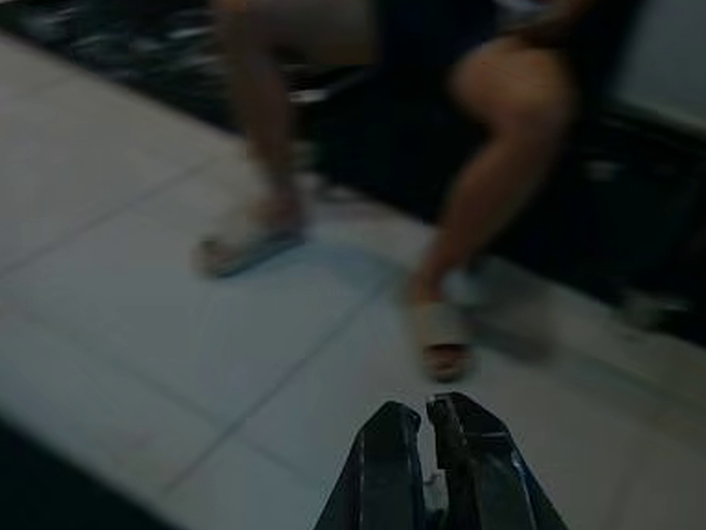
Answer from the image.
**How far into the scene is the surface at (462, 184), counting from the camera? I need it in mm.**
It's about 1158 millimeters away.

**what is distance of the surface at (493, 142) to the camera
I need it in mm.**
Approximately 1104 millimeters.

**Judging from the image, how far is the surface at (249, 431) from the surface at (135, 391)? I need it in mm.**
177 millimeters

